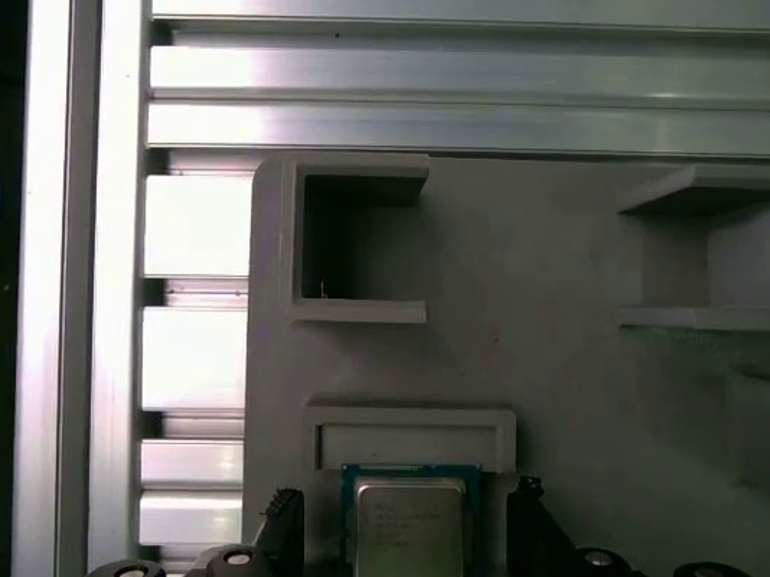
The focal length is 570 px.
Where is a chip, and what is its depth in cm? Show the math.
Position in the image: (407, 550)
Opposite edges: (345, 533), (470, 533)
Size in pixels = 470 - 345 = 125 px
True size ≈ 3.4 cm
Distance = focal length * true size / size in pixels = 570 * 3.4 / 125 = 15.5 cm
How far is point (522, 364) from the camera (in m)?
0.168
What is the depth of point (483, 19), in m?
0.178
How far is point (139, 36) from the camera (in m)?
0.175
